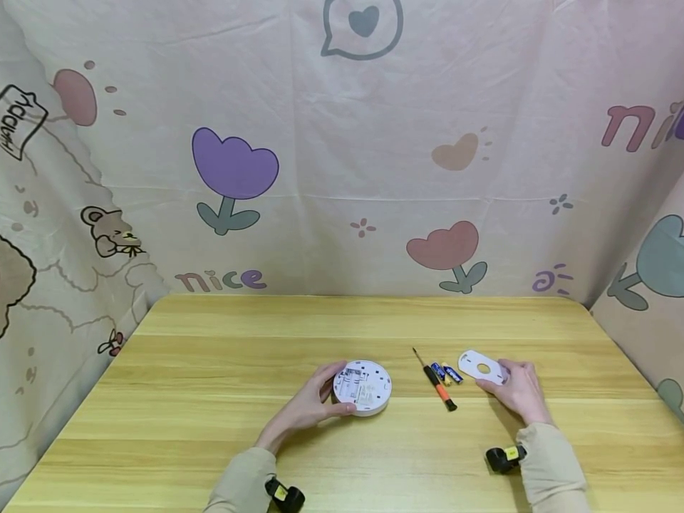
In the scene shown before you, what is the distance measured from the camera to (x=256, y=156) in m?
0.548

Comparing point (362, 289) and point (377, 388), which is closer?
point (377, 388)

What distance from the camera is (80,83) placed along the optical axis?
460mm

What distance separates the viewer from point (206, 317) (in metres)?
0.733

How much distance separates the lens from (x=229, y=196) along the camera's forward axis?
60.0 centimetres

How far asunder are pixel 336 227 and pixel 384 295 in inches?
9.87

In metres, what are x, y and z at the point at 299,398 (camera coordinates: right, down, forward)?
(-0.063, 0.234, 0.493)

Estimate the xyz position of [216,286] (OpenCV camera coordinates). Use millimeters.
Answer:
(-294, 79, 777)

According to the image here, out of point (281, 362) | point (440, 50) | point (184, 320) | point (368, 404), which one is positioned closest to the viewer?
point (440, 50)

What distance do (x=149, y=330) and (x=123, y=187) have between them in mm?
326

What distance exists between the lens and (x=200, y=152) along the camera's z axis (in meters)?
0.549

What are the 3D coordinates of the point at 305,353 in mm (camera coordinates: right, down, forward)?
(-72, 211, 652)

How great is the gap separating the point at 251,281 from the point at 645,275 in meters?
0.768

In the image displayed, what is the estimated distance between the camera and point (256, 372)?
61.0 centimetres

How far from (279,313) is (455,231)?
0.426 m

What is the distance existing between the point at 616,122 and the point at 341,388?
64.8cm

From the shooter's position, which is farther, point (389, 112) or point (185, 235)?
point (185, 235)

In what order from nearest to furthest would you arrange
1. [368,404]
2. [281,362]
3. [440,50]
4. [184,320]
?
[440,50] < [368,404] < [281,362] < [184,320]

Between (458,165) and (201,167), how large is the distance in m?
0.439

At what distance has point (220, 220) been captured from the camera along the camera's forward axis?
25.19 inches

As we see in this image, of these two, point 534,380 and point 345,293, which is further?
point 345,293

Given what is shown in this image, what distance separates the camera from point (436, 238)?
0.673 metres

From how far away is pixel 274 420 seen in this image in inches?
18.23
